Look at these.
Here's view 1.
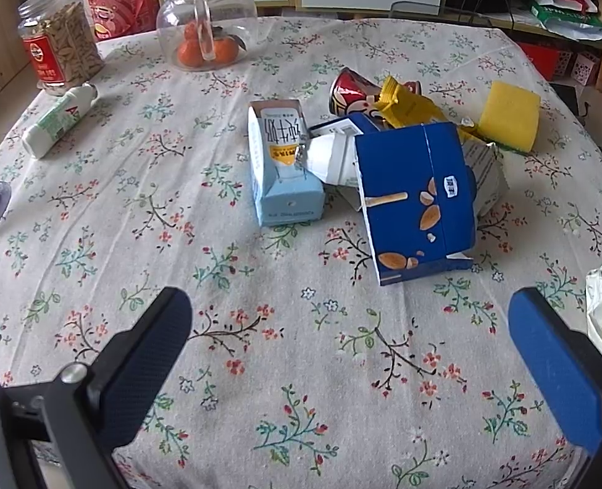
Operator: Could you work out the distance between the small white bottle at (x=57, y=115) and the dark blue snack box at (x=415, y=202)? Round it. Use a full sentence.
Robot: Going straight from the small white bottle at (x=57, y=115) to the dark blue snack box at (x=415, y=202) covers 0.39 metres.
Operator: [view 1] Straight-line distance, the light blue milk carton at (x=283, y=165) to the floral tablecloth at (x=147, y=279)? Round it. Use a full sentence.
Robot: Measured in 3D, the distance from the light blue milk carton at (x=283, y=165) to the floral tablecloth at (x=147, y=279) is 0.14 metres.
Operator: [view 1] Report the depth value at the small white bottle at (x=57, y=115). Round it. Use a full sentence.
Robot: The small white bottle at (x=57, y=115) is at a depth of 0.35 metres.
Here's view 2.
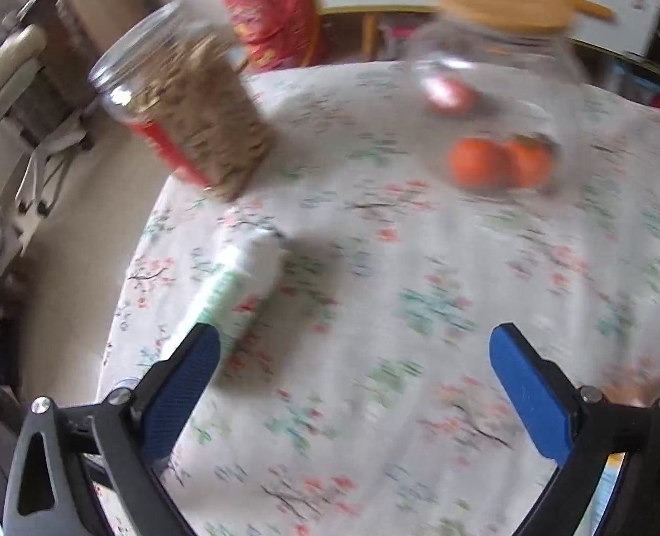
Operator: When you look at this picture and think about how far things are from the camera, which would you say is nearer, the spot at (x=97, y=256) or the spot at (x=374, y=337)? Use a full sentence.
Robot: Comparing the spot at (x=97, y=256) with the spot at (x=374, y=337), the nearer to the camera is the spot at (x=374, y=337).
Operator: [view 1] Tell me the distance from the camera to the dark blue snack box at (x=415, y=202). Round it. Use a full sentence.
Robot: The distance between the camera and the dark blue snack box at (x=415, y=202) comes out to 0.23 metres.
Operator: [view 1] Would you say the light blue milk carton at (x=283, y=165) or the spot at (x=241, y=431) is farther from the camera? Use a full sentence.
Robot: Of the light blue milk carton at (x=283, y=165) and the spot at (x=241, y=431), the camera is farther from the light blue milk carton at (x=283, y=165).
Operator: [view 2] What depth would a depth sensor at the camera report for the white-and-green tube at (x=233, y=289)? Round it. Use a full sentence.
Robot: The white-and-green tube at (x=233, y=289) has a depth from the camera of 0.18 metres.
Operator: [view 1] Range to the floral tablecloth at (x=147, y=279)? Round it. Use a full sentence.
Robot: The floral tablecloth at (x=147, y=279) sits 0.27 metres from the camera.
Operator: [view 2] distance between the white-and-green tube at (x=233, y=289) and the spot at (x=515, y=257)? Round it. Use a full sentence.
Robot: Measured point to point, the white-and-green tube at (x=233, y=289) and the spot at (x=515, y=257) are 0.17 metres apart.
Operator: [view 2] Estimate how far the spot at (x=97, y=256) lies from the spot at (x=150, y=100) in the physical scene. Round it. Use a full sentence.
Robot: The Euclidean distance from the spot at (x=150, y=100) to the spot at (x=97, y=256) measures 1.03 metres.
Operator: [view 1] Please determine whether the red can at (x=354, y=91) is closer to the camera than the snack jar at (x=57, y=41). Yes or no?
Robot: Yes.
